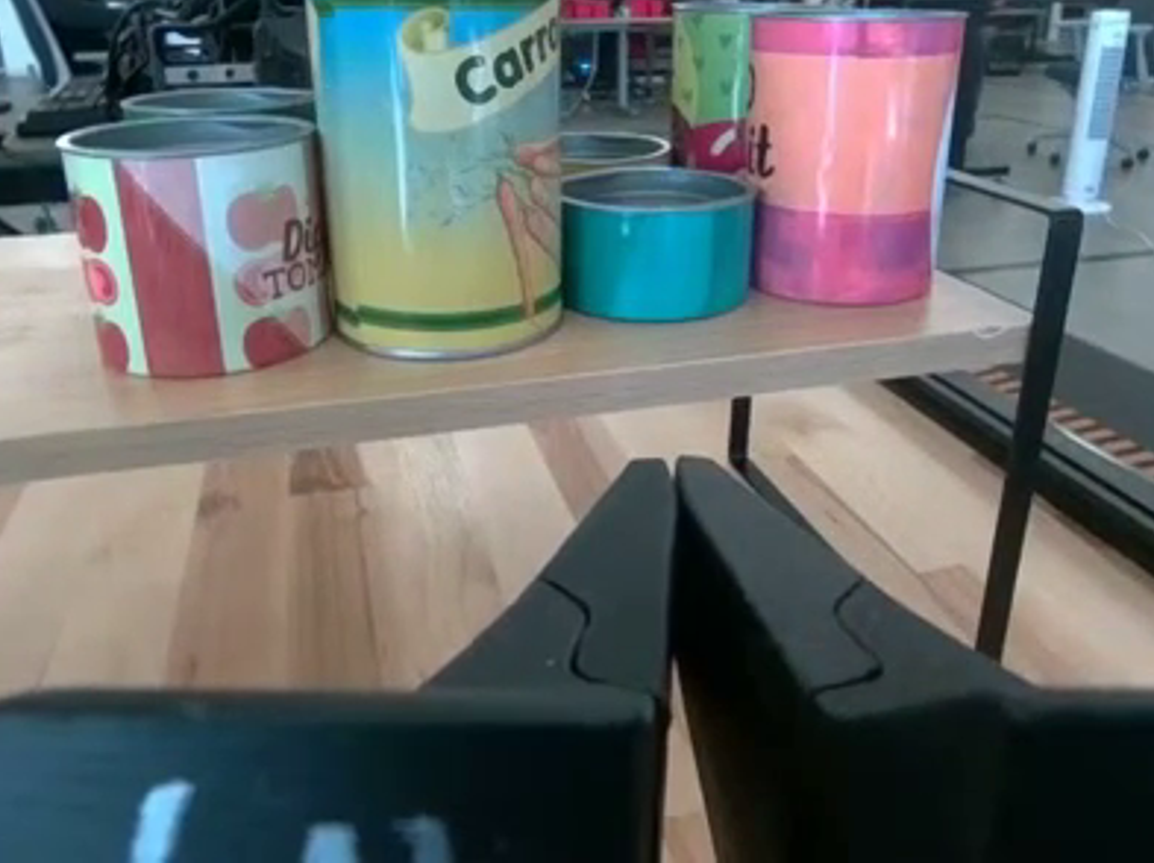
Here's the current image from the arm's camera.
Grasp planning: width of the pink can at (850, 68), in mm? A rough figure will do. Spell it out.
fifty-five millimetres
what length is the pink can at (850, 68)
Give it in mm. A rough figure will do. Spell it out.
eighty-three millimetres
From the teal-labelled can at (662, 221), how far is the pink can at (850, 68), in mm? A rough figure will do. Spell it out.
sixty-seven millimetres
